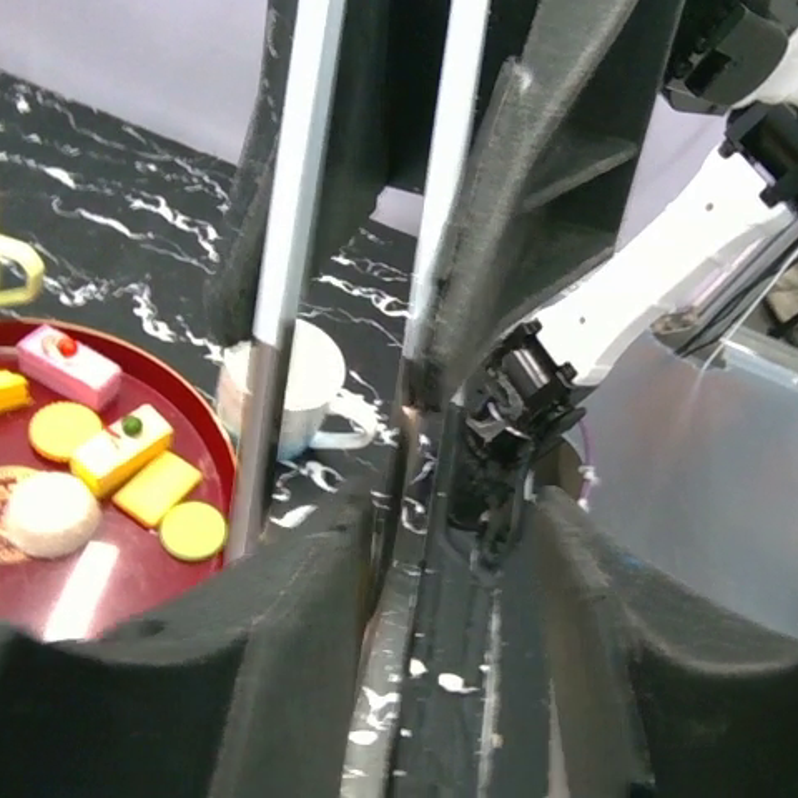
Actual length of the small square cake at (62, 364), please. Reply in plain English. Best guess, 7.4 centimetres.
